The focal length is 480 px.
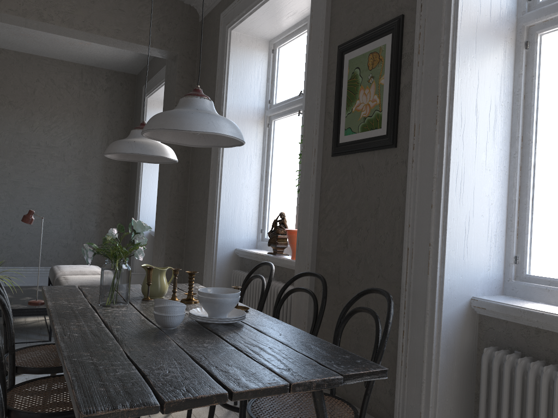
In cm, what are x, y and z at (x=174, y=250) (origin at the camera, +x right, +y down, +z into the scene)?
(-125, 41, 481)

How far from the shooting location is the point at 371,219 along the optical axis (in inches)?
92.2

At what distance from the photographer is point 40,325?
471 centimetres

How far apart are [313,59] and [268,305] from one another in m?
1.71

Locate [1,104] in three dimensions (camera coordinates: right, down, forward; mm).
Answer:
(-4112, -1438, 6649)

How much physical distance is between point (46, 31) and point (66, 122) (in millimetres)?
2867

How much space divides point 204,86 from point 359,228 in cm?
286

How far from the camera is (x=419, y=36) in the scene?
208cm

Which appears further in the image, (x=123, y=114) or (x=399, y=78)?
(x=123, y=114)

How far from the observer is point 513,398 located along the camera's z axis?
70.7 inches

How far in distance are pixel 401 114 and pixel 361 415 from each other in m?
1.29

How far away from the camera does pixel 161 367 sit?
1401mm

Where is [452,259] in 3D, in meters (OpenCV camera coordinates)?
(0.61, 0.20, 1.94)

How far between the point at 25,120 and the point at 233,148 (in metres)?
4.29

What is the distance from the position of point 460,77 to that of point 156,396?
5.28 feet

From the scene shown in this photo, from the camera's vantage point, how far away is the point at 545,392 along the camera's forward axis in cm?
165

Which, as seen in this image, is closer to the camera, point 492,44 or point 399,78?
point 492,44

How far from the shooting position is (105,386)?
1.23 meters

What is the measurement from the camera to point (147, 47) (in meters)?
4.71

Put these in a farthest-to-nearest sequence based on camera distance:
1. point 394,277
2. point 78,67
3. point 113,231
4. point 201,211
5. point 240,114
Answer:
1. point 78,67
2. point 201,211
3. point 240,114
4. point 113,231
5. point 394,277

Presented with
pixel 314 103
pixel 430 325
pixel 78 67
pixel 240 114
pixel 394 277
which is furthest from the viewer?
pixel 78 67

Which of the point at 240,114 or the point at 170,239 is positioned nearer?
the point at 240,114

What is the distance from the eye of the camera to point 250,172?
13.9 feet
